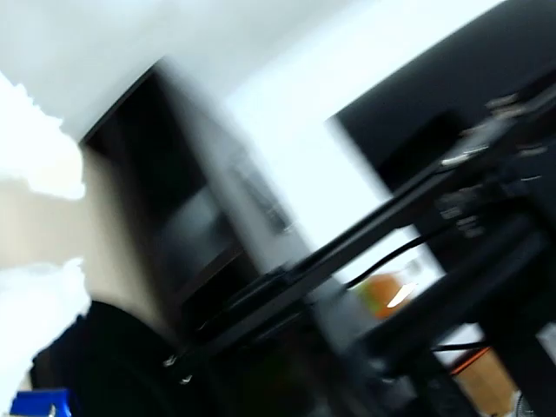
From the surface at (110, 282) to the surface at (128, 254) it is 6 cm.
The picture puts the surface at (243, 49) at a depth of 57 cm.
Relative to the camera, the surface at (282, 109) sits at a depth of 64 cm.
